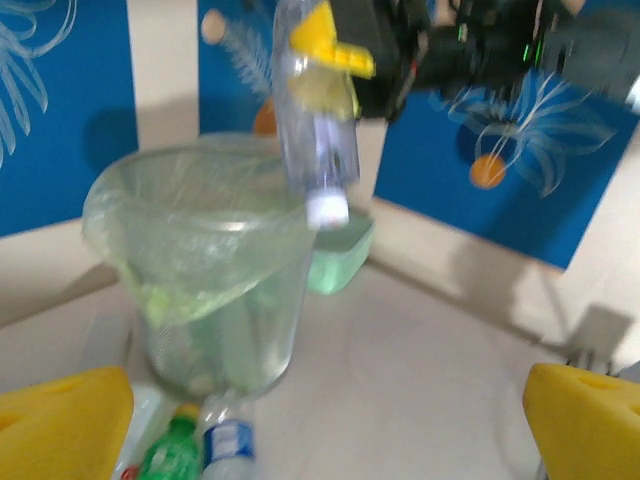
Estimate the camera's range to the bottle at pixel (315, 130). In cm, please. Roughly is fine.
29 cm
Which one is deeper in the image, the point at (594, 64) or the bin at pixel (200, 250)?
the bin at pixel (200, 250)
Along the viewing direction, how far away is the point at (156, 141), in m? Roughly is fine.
0.70 m
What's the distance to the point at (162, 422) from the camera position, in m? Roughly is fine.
0.45 m
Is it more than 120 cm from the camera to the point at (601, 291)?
nope
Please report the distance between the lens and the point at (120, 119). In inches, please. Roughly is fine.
25 in
